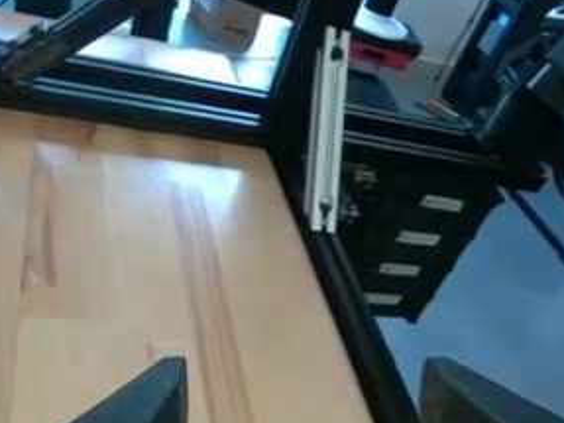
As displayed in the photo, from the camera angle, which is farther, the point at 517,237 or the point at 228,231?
the point at 517,237

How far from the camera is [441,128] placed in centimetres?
65.1

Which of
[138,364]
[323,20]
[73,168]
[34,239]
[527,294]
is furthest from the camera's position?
[527,294]

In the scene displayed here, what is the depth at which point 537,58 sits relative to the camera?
59.5cm

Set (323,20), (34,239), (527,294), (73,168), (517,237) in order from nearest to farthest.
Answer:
(34,239) → (73,168) → (323,20) → (527,294) → (517,237)

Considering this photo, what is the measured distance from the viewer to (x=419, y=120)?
2.127 feet

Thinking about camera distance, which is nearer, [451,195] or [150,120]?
[150,120]

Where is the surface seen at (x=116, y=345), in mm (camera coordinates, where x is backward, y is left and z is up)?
(-328, 88, -71)

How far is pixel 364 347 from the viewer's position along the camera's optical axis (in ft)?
1.274

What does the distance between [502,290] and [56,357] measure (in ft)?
6.577

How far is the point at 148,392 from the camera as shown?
0.086 m

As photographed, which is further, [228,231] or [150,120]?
[150,120]

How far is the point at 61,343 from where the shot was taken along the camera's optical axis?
1.041ft

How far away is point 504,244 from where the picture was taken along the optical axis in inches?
93.80

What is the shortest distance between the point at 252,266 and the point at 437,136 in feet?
0.999

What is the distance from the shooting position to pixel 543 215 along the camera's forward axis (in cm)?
268.2

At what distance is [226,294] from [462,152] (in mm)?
336

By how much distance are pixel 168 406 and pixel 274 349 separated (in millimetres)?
288

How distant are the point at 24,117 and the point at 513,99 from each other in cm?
43.6

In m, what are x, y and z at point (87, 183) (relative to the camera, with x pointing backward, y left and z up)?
(-0.431, 0.133, 0.018)

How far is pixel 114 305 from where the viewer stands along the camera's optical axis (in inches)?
13.79

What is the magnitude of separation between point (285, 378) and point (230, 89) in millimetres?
298

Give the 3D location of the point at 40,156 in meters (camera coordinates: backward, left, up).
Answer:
(-0.440, 0.169, 0.038)
